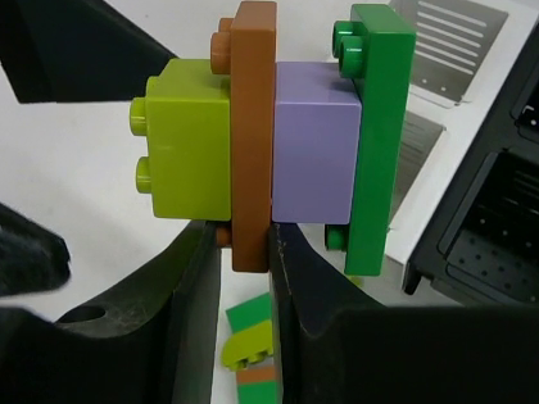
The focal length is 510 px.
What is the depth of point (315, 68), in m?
0.129
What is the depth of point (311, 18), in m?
0.518
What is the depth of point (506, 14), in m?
0.328
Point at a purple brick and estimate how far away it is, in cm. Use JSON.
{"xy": [317, 119], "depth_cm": 11.3}
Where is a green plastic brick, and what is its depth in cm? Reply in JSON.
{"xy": [374, 44], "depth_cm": 10.6}
